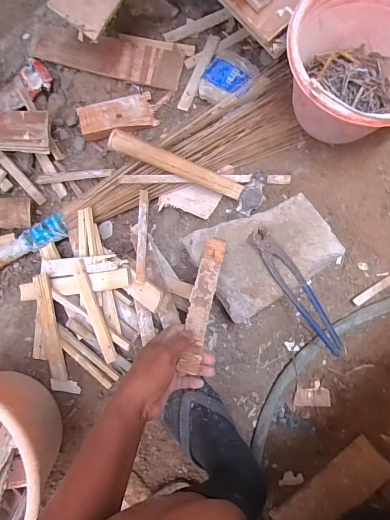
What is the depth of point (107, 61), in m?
0.710
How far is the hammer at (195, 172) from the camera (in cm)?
61.7
